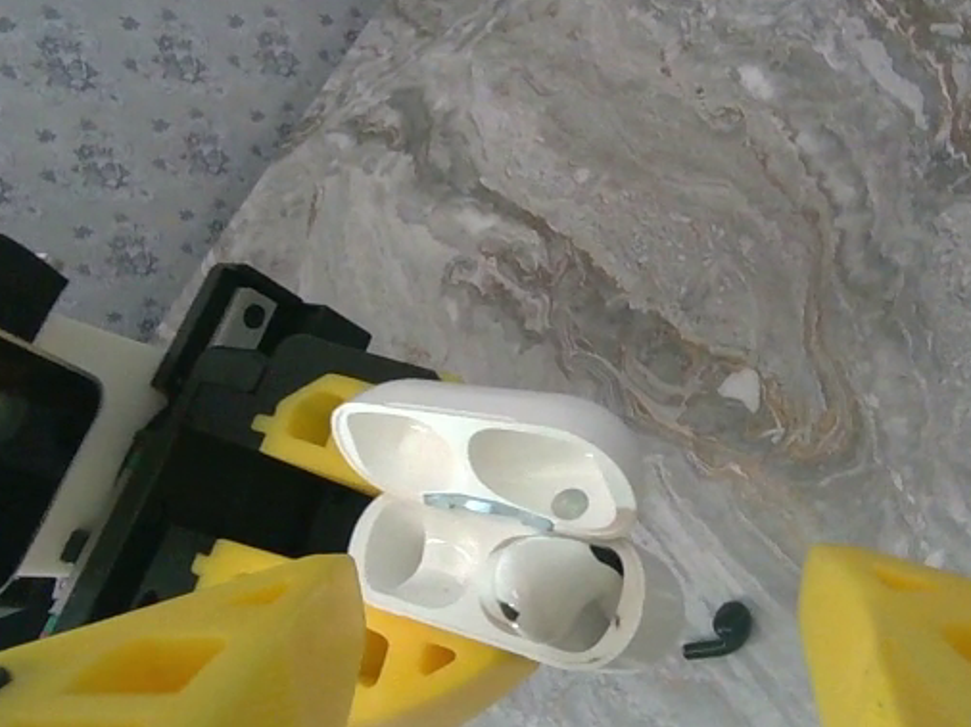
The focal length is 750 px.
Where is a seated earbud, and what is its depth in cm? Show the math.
Position in the image: (567, 578)
Edge pixels: (482, 569), (614, 610)
Size in pixels = sqrt((614 - 482)^2 + (610 - 569)^2) = 138 px
Physical size: about 2.3 cm
Distance from the camera = focal length * physical size / size in pixels = 750 * 2.3 / 138 = 12.5 cm
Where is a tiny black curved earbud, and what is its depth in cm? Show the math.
Position in the image: (718, 626)
Edge pixels: (700, 659), (748, 609)
Size in pixels = sqrt((748 - 700)^2 + (659 - 609)^2) = 69 px
Physical size: about 2.8 cm
Distance from the camera = focal length * physical size / size in pixels = 750 * 2.8 / 69 = 30.4 cm
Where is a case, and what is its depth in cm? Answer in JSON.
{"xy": [459, 516], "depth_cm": 12.8}
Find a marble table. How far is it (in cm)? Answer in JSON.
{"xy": [764, 129], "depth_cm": 39.9}
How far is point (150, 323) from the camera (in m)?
0.720
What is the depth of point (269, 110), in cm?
72.7
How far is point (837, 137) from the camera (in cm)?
37.2
